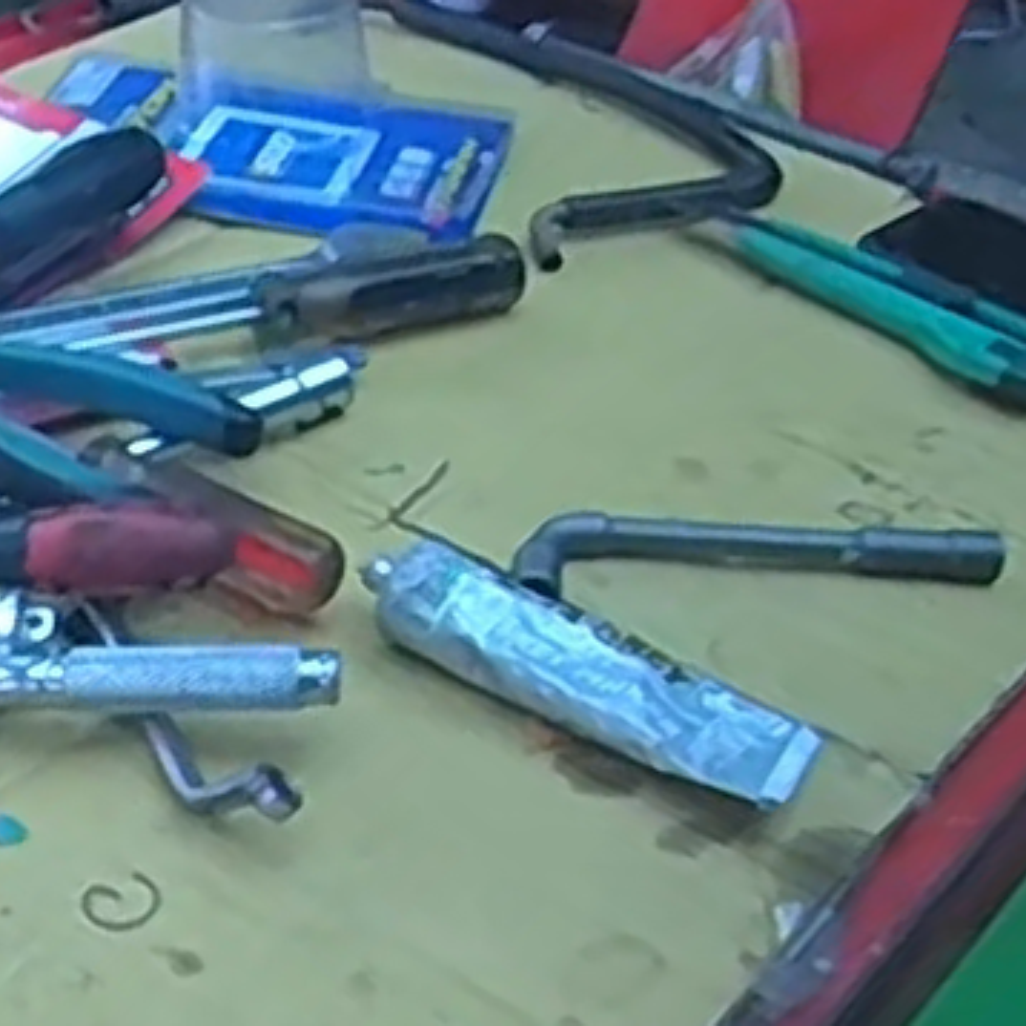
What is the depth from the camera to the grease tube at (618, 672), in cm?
46.8
